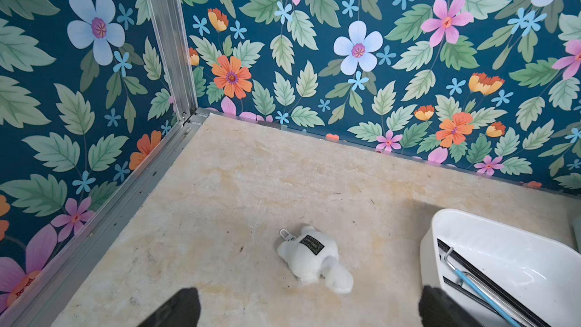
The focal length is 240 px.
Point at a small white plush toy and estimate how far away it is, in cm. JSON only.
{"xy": [309, 254], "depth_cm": 30.0}
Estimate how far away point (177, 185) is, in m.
0.389
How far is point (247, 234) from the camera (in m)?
0.349
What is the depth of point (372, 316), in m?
0.301
